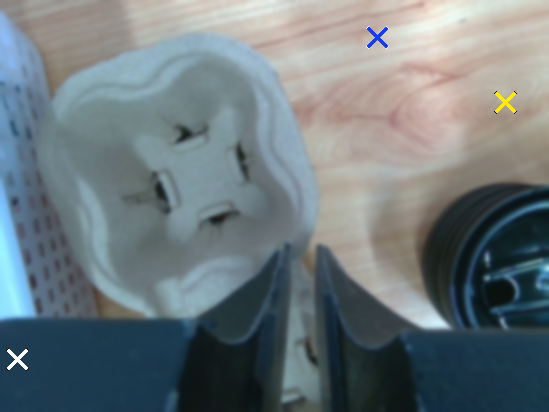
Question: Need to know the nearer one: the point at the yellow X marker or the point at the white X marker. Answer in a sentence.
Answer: The point at the white X marker is in front.

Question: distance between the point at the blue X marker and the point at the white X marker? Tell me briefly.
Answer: About 22.1 cm apart.

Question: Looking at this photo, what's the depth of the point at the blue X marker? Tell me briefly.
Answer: About 20.8 cm from the camera.

